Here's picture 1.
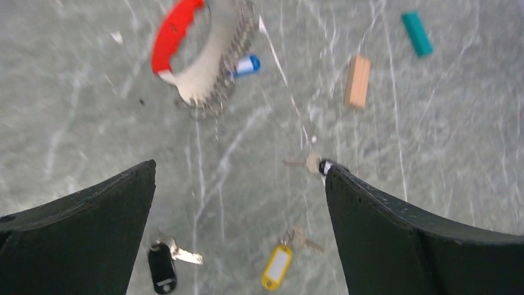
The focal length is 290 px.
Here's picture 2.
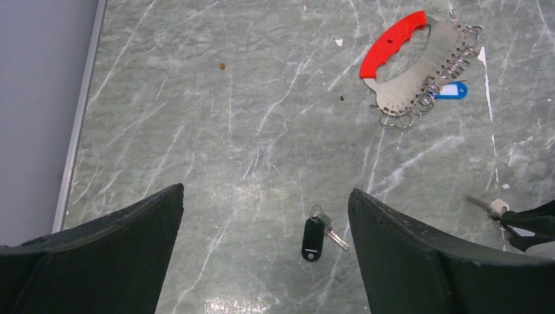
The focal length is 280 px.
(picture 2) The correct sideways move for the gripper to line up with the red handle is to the right.
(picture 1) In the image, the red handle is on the left.
